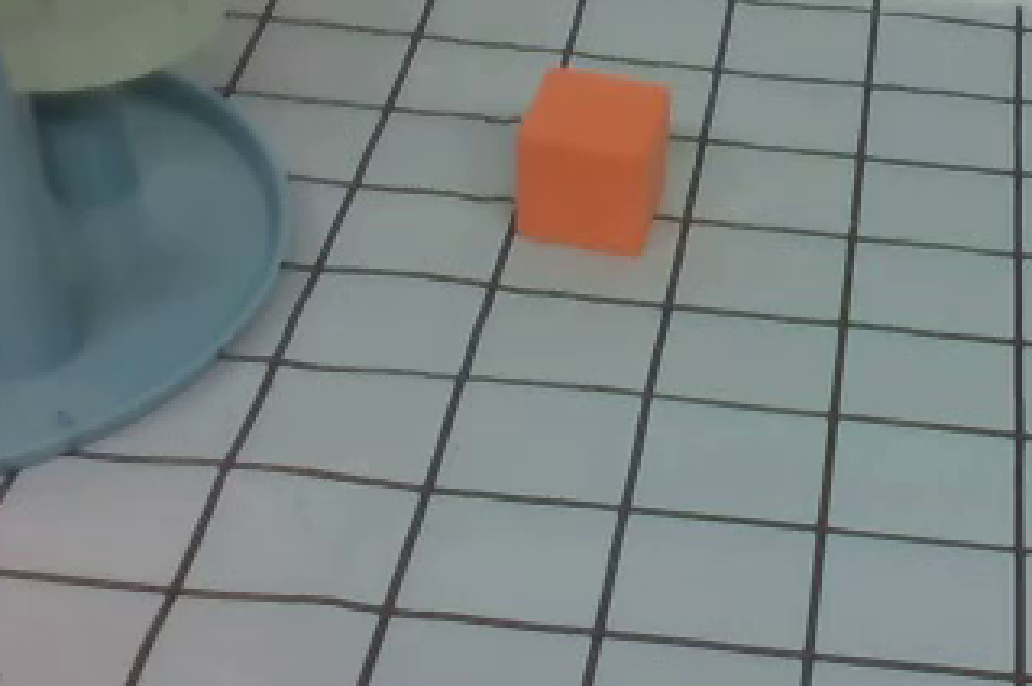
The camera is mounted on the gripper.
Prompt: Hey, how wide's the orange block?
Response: 40 millimetres

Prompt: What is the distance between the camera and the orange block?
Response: 544 millimetres

